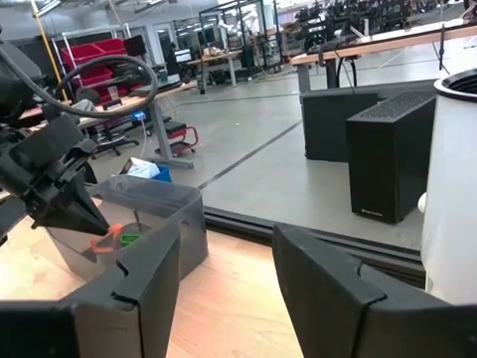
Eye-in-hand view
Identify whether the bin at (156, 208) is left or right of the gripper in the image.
Left.

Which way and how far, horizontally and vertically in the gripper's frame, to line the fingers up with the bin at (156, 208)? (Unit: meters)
0.066 meters to the left, then 0.141 meters down.

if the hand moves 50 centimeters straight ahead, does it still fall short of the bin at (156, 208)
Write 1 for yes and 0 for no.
0

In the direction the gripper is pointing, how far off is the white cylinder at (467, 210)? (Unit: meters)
Approx. 0.017 meters.

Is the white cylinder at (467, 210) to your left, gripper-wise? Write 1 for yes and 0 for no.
0

